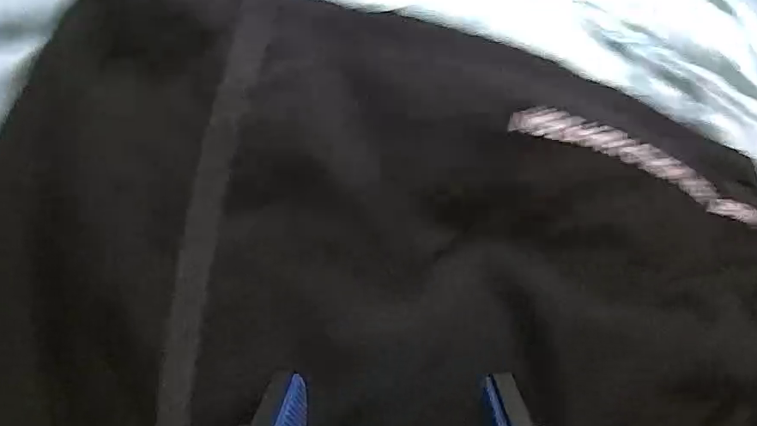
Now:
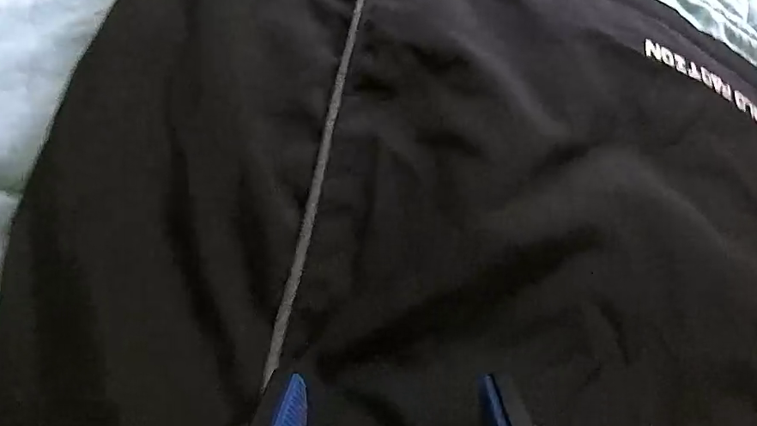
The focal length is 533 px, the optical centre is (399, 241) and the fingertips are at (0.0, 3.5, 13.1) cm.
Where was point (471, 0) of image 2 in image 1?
[343, 89]
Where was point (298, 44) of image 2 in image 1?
[171, 153]
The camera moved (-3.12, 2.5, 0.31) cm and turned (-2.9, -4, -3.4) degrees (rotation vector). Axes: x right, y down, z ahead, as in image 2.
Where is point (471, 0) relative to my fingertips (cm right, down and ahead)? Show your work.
Same point in image 1: (343, 89)
Lens distortion: too large to triangulate
Estimated depth ≈ 17.4 cm
Right of the camera ≈ 2.5 cm
Down from the camera ≈ -8.5 cm
Offset = (right, down, depth) - fingertips = (2.5, -8.5, 17.4) - (0.0, 3.5, 13.1) = (2.5, -12.0, 4.3) cm
Would the fingertips close on that exact spot? no
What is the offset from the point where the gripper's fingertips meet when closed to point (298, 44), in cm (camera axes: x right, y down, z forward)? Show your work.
Same point in image 1: (171, 153)
Lens distortion: too large to triangulate
Estimated depth ≈ 15.1 cm
Right of the camera ≈ -3.1 cm
Down from the camera ≈ -6.0 cm
Offset = (right, down, depth) - fingertips = (-3.1, -6.0, 15.1) - (0.0, 3.5, 13.1) = (-3.1, -9.5, 2.0) cm
Would the fingertips close on that exact spot? no
